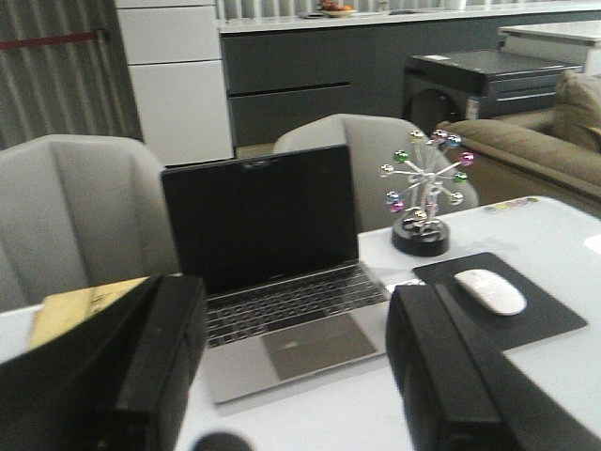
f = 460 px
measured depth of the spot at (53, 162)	95 cm
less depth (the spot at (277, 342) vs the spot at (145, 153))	The spot at (277, 342)
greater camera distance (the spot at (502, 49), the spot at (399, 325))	The spot at (502, 49)
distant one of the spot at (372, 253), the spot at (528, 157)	The spot at (528, 157)
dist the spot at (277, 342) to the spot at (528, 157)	123 cm
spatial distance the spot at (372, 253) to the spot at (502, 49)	204 cm
